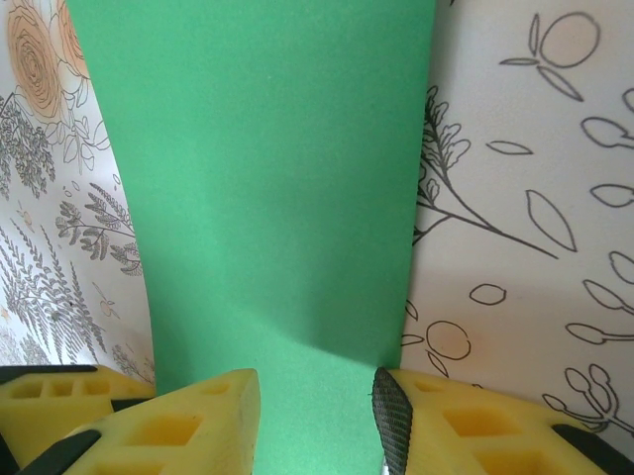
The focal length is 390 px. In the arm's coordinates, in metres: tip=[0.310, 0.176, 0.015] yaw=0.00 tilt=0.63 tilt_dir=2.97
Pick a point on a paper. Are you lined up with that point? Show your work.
Paper: at (520, 304)
Where the gripper would land if it went straight down: (338, 370)
Offset right in the image ≈ 0.038 m
Offset up in the image ≈ 0.031 m
Image right, in the arm's axes = (cos(yaw), sin(yaw)) = (cos(0.00), sin(0.00)) = (1.000, 0.000)
Image up, in the arm's axes = (-sin(yaw), cos(yaw)) = (0.000, 1.000)
Move = offset right × image right + offset up × image up = 0.038 × (1.000, 0.000) + 0.031 × (0.000, 1.000) = (0.038, 0.031) m
Goal = tip + move = (0.310, 0.176) + (0.038, 0.031) = (0.348, 0.207) m
Distance to move = √(0.038² + 0.031²) = 0.049 m
Lined up (within 0.02 m)? 0.049 ≥ 0.02, so no
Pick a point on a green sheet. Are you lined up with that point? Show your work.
Green sheet: at (264, 119)
Where the gripper would land if it went straight down: (338, 370)
Offset right in the image ≈ -0.018 m
Offset up in the image ≈ 0.061 m
Image right, in the arm's axes = (cos(yaw), sin(yaw)) = (cos(0.00), sin(0.00)) = (1.000, 0.000)
Image up, in the arm's axes = (-sin(yaw), cos(yaw)) = (0.000, 1.000)
Move = offset right × image right + offset up × image up = -0.018 × (1.000, 0.000) + 0.061 × (0.000, 1.000) = (-0.018, 0.061) m
Goal = tip + move = (0.310, 0.176) + (-0.018, 0.061) = (0.292, 0.237) m
Distance to move = √((-0.018)² + 0.061²) = 0.064 m
Lined up (within 0.02 m)? 0.064 ≥ 0.02, so no
